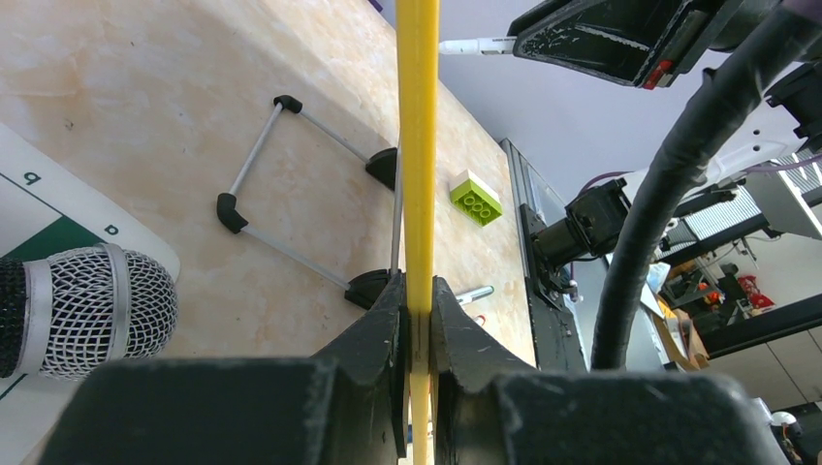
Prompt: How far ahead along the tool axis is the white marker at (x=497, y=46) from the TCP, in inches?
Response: 7.0 inches ahead.

